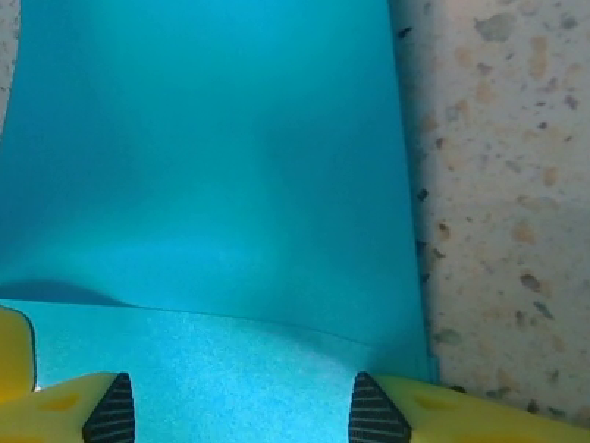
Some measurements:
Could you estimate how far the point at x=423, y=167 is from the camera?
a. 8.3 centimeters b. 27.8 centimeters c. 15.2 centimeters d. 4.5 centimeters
a. 8.3 centimeters
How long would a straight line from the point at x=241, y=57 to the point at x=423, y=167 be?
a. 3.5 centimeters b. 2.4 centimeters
a. 3.5 centimeters
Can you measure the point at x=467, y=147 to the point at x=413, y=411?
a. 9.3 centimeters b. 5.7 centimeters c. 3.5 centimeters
c. 3.5 centimeters
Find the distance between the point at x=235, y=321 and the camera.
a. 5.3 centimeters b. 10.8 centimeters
b. 10.8 centimeters
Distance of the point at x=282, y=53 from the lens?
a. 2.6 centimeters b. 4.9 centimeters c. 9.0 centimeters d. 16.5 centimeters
c. 9.0 centimeters
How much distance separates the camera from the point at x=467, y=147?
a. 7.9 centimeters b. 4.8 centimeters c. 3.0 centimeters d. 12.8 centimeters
a. 7.9 centimeters
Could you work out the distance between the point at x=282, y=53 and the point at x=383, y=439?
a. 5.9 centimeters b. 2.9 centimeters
a. 5.9 centimeters
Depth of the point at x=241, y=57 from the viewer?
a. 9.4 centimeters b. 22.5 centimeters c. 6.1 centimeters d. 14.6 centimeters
a. 9.4 centimeters
